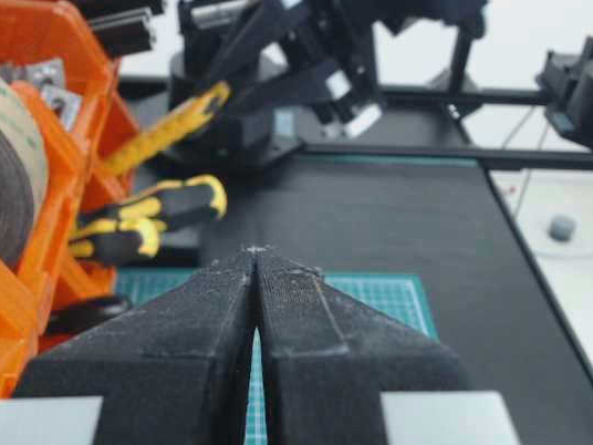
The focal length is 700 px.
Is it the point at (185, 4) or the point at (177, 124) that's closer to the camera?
the point at (177, 124)
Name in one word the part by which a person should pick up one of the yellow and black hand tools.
Handle
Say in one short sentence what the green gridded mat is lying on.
The green gridded mat is lying on a black tabletop.
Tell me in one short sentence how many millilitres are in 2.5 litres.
There are 2,500 millilitres in 2.5 litres.
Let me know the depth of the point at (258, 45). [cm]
roughly 39.6 cm
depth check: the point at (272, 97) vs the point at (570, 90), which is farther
the point at (570, 90)
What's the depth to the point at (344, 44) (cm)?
roughly 41.7 cm
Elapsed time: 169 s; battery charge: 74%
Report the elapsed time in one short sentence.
The elapsed time is 169 seconds.
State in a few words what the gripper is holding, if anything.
Nothing, it's empty.
